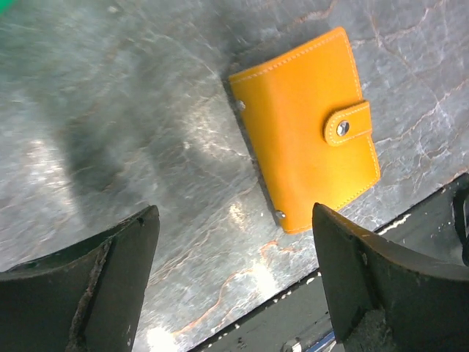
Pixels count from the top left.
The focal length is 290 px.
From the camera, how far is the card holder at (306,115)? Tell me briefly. Approximately 16.2 centimetres.
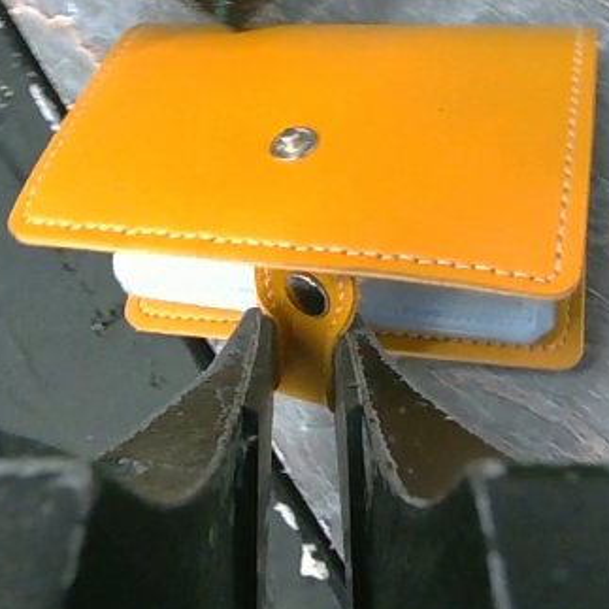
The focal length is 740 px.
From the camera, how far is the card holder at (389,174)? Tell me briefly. Approximately 12.8 centimetres.
